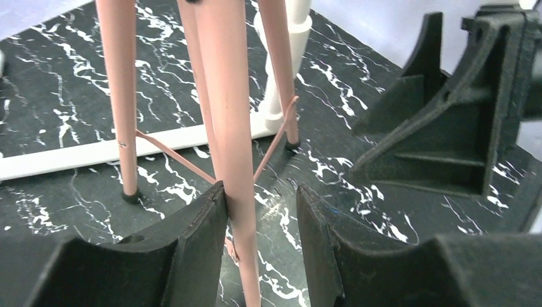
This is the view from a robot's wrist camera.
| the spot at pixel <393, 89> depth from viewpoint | 24.8 centimetres |
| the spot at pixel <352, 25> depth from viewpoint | 50.0 centimetres |
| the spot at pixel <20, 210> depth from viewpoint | 31.3 centimetres |
